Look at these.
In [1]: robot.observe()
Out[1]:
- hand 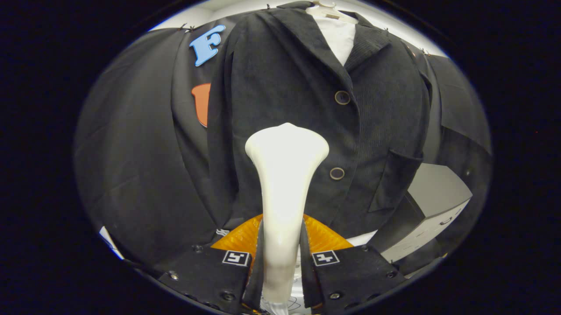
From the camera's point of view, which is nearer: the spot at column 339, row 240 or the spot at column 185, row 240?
The spot at column 339, row 240.
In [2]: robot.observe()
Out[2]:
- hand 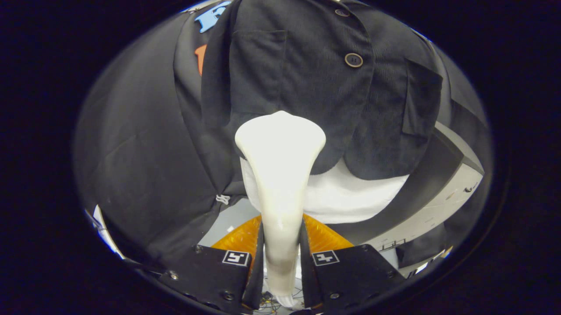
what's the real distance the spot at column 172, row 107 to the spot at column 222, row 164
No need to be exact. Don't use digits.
Sixty-one centimetres.
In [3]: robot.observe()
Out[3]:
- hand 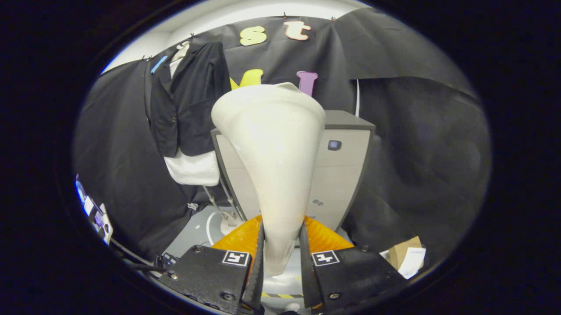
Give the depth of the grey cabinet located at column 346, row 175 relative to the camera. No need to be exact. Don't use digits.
Forty-six centimetres.
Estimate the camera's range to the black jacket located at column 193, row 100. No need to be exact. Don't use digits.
Thirty-nine centimetres.
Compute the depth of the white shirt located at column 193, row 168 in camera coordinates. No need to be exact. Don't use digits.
Forty-nine centimetres.
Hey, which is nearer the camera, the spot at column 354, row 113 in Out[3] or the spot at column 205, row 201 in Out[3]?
The spot at column 354, row 113 in Out[3].
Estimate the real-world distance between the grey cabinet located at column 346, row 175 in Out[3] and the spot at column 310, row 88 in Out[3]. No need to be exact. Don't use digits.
Sixty-eight centimetres.
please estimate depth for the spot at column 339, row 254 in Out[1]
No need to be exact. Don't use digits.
Seven centimetres.
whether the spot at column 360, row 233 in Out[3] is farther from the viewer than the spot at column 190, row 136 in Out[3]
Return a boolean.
True
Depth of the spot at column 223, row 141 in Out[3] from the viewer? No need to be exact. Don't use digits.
Forty centimetres.
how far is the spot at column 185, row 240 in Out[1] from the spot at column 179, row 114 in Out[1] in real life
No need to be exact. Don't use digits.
One hundred centimetres.
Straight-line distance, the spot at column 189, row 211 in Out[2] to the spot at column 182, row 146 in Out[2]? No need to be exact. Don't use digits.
Sixty centimetres.
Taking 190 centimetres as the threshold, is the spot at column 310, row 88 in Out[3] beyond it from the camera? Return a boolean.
False
